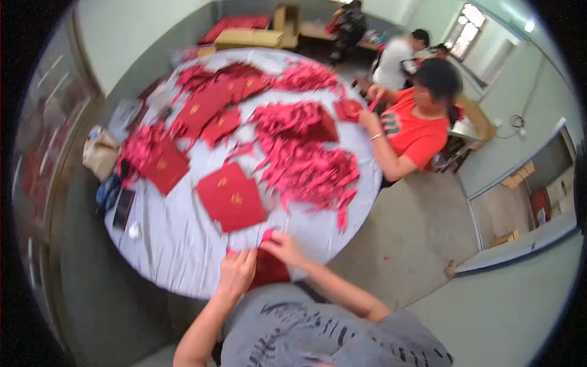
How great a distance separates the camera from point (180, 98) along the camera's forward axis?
0.71 m

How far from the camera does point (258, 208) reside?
53.8 centimetres

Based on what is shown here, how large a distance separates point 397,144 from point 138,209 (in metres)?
1.04

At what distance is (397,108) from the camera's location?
780mm

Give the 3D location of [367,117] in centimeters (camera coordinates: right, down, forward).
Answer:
(27.2, -28.0, 70.6)

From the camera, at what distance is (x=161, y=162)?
1.660ft

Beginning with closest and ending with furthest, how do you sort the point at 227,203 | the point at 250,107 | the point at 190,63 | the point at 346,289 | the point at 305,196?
the point at 346,289, the point at 227,203, the point at 305,196, the point at 250,107, the point at 190,63

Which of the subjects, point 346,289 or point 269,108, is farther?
point 269,108

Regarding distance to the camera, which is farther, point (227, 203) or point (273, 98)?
point (273, 98)

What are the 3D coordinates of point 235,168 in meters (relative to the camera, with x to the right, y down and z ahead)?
(-0.211, -0.057, 0.574)

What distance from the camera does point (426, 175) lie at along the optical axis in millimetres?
1907

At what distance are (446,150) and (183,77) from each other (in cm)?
240.4

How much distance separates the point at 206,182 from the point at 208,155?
0.404 feet

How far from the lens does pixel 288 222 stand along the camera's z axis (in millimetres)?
563

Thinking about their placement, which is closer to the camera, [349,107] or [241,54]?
[349,107]

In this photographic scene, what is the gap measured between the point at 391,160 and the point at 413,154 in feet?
0.46

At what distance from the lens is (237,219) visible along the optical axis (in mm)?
514

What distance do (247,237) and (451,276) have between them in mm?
2069

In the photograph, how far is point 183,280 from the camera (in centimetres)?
41.8

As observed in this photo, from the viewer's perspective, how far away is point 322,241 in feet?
1.81

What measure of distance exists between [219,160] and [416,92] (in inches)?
36.05

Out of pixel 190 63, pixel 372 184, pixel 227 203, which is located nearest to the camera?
pixel 227 203

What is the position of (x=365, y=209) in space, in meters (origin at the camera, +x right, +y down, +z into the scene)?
(0.217, 0.078, 0.615)
